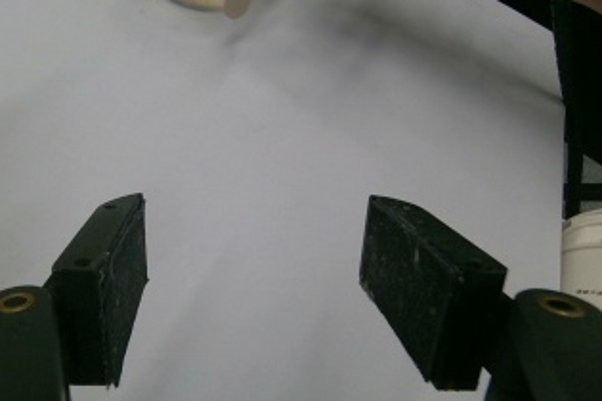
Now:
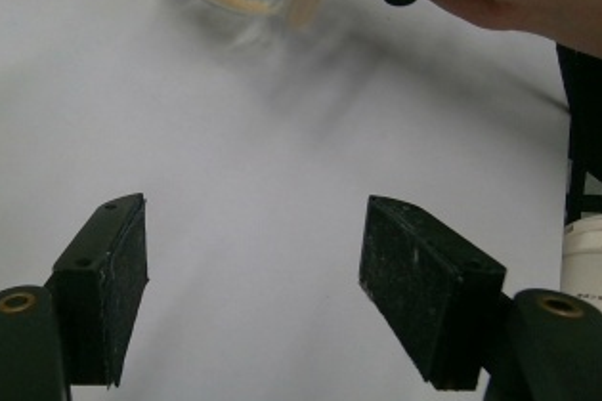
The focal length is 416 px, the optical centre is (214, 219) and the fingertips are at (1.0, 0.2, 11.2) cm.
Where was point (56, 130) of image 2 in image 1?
[52, 151]
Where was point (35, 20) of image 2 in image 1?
[29, 50]
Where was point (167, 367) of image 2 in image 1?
[174, 370]
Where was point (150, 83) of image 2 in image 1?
[146, 97]
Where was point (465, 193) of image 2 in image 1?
[460, 193]
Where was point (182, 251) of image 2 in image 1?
[182, 256]
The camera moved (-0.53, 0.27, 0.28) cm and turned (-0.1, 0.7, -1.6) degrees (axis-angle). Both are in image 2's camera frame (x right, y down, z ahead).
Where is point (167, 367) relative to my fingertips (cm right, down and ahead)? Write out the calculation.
In image 1: (174, 370)
Lens distortion: small
With the camera's turn undone = (174, 370) rotated by (0.1, -0.7, 1.6) degrees = (165, 368)
Disparity in x = 165 − 167 = -2 px, too small to triangulate
Estimated depth ≈ 17.0 cm
Right of the camera = (x − centre x) × depth / focal length = (167 − 214) × 17.0 / 416 = -1.9 cm
Down from the camera = (y − centre y) × depth / focal length = (367 − 219) × 17.0 / 416 = 6.0 cm
From the fingertips = (right, down, depth) − fingertips = (-1.9, 6.0, 17.0) − (1.0, 0.2, 11.2) = (-2.9, 5.8, 5.8) cm
Between the fingers? no
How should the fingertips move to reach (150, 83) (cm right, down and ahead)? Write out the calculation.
In image 1: (146, 97)
Lens distortion: small, but there's too little parallax to triangulate reliably
Estimated depth ≈ 23.4 cm
Right of the camera = (x − centre x) × depth / focal length = (150 − 214) × 23.4 / 416 = -3.6 cm
Down from the camera = (y − centre y) × depth / focal length = (83 − 219) × 23.4 / 416 = -7.6 cm
From the fingertips = (right, down, depth) − fingertips = (-3.6, -7.6, 23.4) − (1.0, 0.2, 11.2) = (-4.6, -7.8, 12.2) cm
Between the fingers? no
